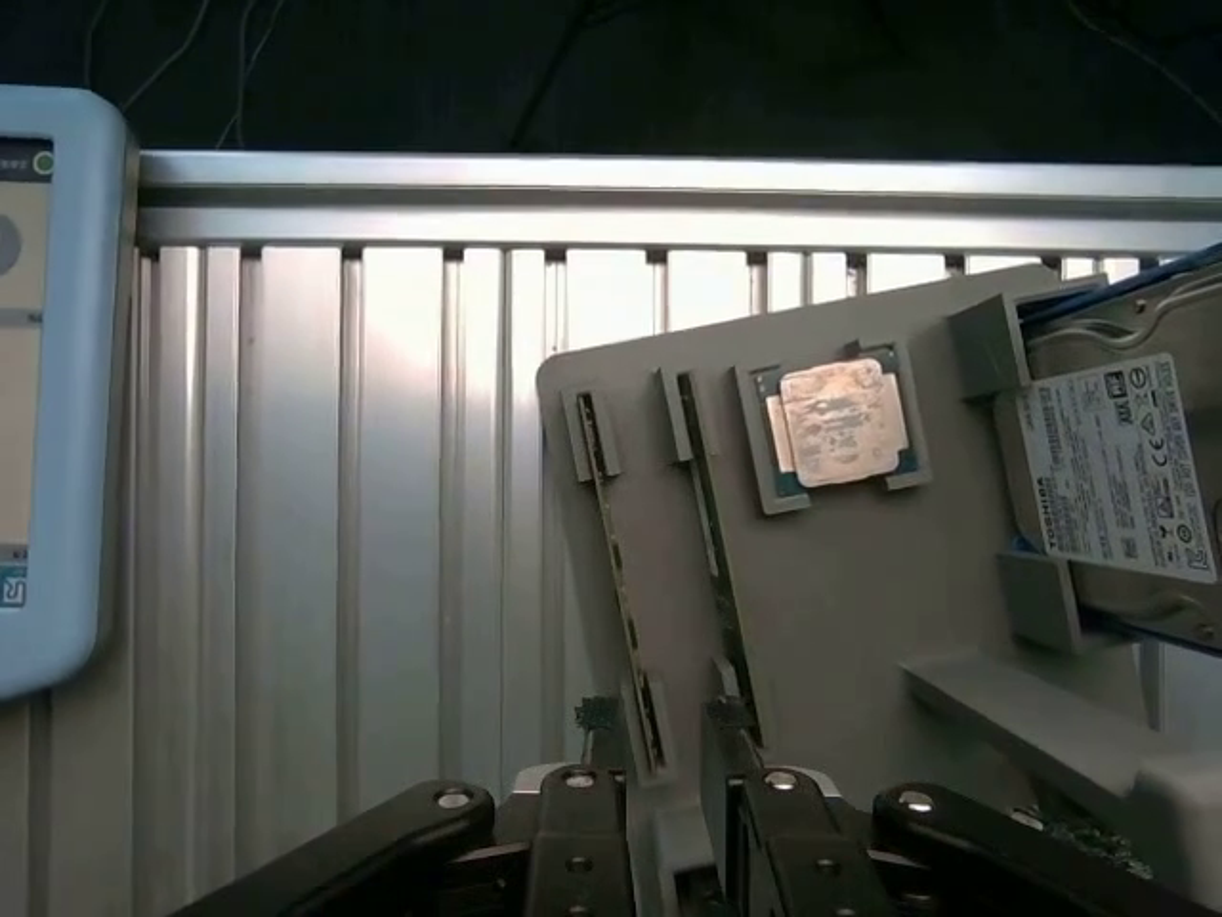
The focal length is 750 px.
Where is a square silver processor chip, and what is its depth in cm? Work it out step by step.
Location: (842, 405)
Edge pixels: (833, 363), (856, 481)
Size in pixels = sqrt((856 - 833)^2 + (481 - 363)^2) = 120 px
Real size ≈ 4.4 cm
Distance = focal length * real size / size in pixels = 750 * 4.4 / 120 = 27.5 cm
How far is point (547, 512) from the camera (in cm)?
29.3
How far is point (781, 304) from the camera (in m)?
0.297
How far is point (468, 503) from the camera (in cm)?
29.2
